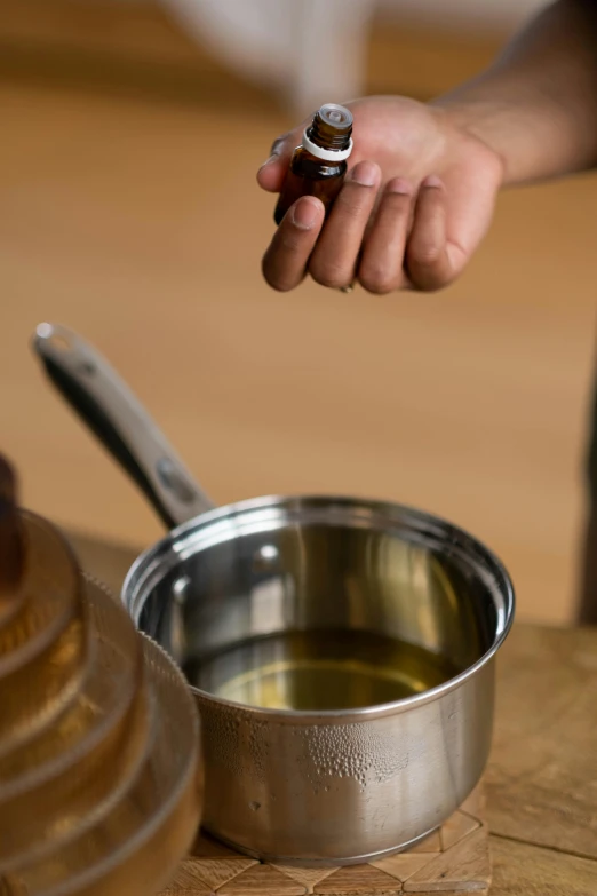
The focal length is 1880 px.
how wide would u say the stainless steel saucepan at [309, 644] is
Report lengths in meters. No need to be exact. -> 0.14 m.
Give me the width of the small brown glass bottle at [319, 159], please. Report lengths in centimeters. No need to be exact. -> 2 cm.
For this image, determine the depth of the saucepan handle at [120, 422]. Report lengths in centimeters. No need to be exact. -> 89 cm.
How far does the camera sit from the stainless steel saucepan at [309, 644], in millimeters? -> 828 mm.
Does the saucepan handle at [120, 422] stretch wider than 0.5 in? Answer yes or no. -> Yes.
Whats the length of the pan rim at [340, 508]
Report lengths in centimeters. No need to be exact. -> 16 cm.
